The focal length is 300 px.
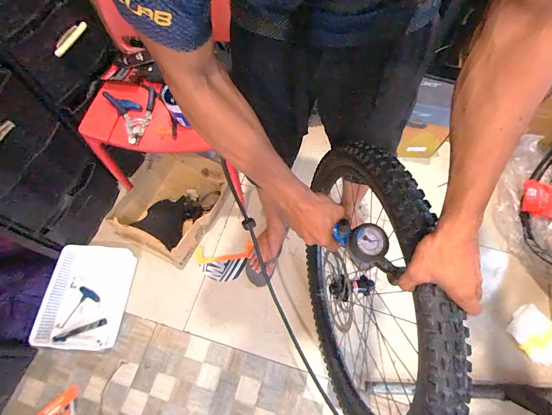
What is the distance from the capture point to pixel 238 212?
1.220m

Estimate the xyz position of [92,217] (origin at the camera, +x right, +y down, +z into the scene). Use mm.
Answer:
(-691, 39, 1130)

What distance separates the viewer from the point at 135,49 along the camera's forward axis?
0.980 m

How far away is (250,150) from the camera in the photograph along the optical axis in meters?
0.422

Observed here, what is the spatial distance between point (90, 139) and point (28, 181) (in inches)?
8.26

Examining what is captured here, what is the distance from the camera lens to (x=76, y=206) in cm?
105.3

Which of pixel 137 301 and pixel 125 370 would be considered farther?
pixel 137 301

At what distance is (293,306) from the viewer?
1.065 m

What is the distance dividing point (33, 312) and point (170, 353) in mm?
455

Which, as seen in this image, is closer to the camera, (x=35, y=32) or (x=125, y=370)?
(x=35, y=32)

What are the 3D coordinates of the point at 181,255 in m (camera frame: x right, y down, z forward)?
(-0.329, 0.166, 1.040)

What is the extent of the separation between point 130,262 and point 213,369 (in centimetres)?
47.9

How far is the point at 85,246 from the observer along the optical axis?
42.28 inches

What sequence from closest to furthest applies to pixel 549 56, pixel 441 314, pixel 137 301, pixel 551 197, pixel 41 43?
1. pixel 549 56
2. pixel 441 314
3. pixel 41 43
4. pixel 137 301
5. pixel 551 197

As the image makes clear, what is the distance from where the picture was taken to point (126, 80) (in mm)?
896

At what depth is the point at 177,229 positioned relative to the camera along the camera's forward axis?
3.755 feet

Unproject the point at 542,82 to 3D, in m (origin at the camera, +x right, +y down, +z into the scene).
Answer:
(0.258, -0.121, 0.291)

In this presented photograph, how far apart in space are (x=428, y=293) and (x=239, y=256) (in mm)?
804

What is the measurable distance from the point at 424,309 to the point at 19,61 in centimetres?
103.8

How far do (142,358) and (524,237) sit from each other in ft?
4.711

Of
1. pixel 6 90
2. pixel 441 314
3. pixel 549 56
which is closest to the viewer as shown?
pixel 549 56

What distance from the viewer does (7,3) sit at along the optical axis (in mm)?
691
